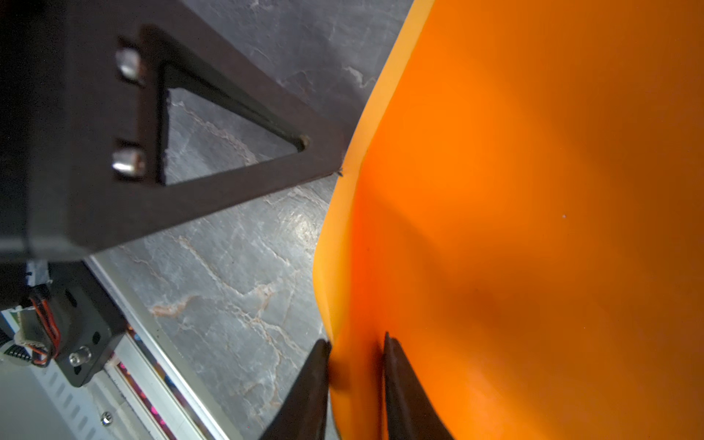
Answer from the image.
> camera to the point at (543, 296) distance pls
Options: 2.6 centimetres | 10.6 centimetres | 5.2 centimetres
10.6 centimetres
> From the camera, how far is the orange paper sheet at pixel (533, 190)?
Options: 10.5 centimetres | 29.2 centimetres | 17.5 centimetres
10.5 centimetres
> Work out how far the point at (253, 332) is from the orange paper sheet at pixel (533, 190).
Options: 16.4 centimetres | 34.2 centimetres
16.4 centimetres
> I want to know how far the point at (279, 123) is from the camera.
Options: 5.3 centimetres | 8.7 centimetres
8.7 centimetres
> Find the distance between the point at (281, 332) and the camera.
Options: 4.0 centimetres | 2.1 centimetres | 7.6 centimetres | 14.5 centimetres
14.5 centimetres
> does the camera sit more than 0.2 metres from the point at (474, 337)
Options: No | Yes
No
